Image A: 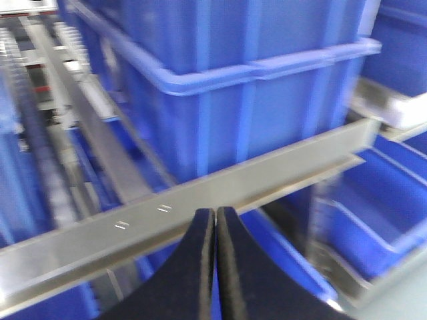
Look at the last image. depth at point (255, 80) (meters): 0.45
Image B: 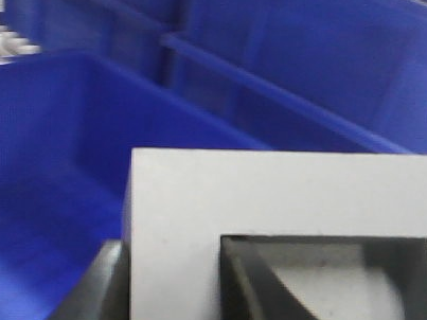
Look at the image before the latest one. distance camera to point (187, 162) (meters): 0.47
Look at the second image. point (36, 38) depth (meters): 1.01
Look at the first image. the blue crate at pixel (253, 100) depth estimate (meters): 0.46
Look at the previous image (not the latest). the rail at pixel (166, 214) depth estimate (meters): 0.47
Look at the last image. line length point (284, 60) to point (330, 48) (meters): 0.07
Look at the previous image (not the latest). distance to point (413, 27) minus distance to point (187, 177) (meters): 0.15
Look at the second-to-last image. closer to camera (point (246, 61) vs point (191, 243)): point (191, 243)
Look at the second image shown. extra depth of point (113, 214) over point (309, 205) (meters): 0.54
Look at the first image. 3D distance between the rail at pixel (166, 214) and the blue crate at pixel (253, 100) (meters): 0.20
